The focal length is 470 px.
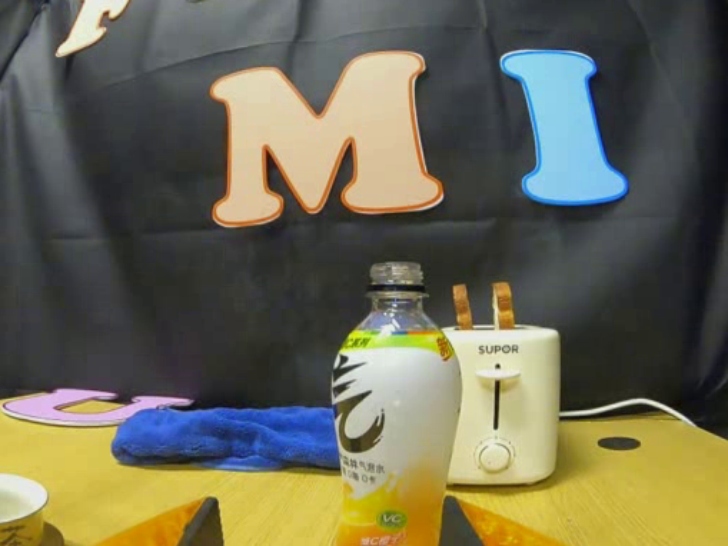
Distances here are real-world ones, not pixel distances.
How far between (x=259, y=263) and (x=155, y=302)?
0.841ft

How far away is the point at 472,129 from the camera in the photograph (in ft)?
2.303

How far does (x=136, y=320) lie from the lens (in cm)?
85.2

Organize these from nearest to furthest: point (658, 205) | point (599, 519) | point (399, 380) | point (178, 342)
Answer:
point (399, 380) < point (599, 519) < point (658, 205) < point (178, 342)

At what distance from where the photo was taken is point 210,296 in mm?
808

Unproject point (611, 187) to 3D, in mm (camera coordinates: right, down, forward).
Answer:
(393, -160, 647)

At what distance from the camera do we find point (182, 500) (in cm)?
36.2

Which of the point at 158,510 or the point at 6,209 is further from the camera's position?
the point at 6,209

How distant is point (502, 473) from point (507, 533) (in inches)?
12.65

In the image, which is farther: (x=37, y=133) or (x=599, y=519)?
(x=37, y=133)

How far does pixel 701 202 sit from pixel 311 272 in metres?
0.678

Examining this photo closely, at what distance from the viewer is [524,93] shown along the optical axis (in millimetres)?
686

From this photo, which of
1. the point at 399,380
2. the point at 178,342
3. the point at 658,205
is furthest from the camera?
the point at 178,342

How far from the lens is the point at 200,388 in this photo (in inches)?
32.39

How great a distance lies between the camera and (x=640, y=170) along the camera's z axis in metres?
0.637

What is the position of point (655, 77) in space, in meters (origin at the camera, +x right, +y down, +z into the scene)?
(0.524, -0.409, 0.634)

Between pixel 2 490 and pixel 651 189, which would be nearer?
pixel 2 490

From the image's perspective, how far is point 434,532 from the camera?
20.9 cm

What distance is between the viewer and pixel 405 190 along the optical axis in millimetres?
716

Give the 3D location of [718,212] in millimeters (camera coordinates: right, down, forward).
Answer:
(595, -131, 598)

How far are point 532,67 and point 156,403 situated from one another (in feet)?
3.229

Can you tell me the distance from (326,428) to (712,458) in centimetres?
48.2

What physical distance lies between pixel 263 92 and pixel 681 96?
74.9 cm
